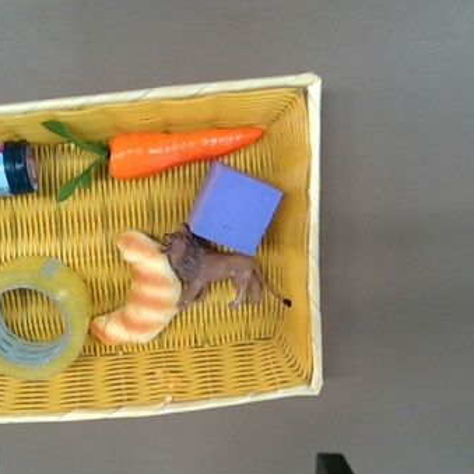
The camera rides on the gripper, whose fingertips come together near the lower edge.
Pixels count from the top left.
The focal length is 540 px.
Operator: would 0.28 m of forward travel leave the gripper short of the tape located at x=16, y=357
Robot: Yes.
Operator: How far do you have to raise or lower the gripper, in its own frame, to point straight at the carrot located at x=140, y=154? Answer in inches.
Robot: 4.9 in up.
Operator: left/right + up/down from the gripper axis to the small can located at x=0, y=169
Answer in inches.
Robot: 6.1 in left, 4.3 in up.
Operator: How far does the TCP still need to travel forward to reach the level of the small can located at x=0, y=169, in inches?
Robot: 12.4 in.
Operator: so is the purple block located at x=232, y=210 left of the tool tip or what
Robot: No.
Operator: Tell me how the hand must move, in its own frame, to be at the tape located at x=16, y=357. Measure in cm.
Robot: 16.1 cm left, 6.6 cm down, 35.2 cm forward.
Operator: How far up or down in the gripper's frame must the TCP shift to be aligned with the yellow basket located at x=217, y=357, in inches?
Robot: 2.9 in down.
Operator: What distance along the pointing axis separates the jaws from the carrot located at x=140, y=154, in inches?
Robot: 13.1 in.
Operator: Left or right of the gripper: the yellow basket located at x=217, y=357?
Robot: Right.
